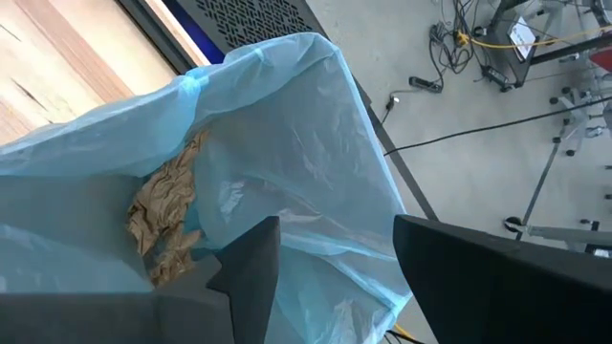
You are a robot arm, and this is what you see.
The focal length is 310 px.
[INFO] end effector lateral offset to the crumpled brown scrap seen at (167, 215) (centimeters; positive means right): -14.0
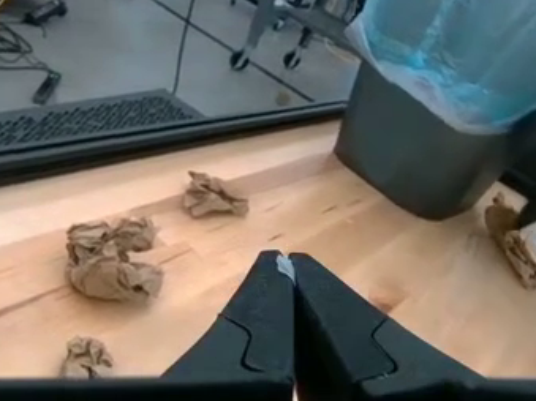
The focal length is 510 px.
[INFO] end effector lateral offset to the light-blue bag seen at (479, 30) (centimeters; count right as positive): 15.4
